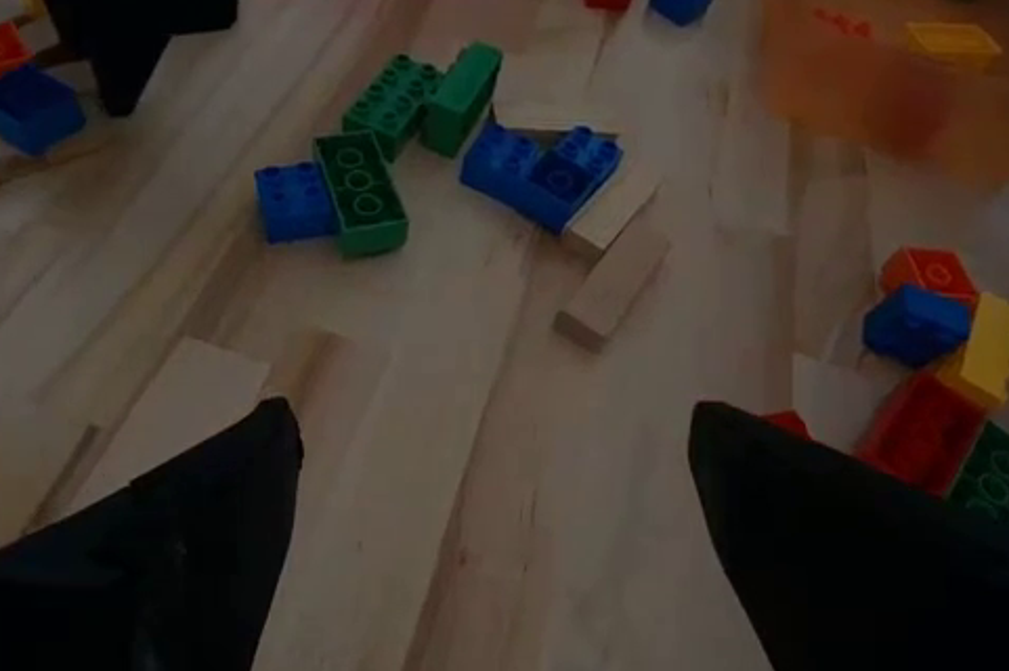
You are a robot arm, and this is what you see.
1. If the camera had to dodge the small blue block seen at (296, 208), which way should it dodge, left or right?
right
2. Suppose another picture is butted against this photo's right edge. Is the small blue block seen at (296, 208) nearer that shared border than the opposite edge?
no
